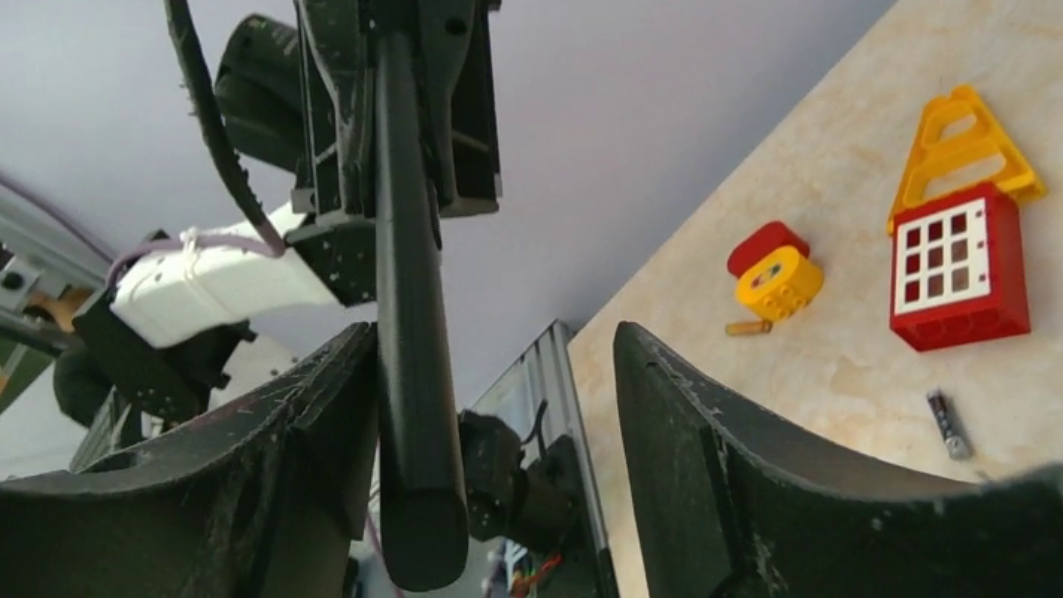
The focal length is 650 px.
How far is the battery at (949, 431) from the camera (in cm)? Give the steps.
Actual size ≈ 4.1 cm
Endpoints: (931, 392), (963, 459)
Size in pixels = √((963 − 931)² + (459 − 392)²) = 74 px
Distance from the camera = focal length × actual size / size in pixels = 650 × 4.1 / 74 = 36.0 cm
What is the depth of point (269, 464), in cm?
7.8
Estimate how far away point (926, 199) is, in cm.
47.6
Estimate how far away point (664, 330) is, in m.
0.660
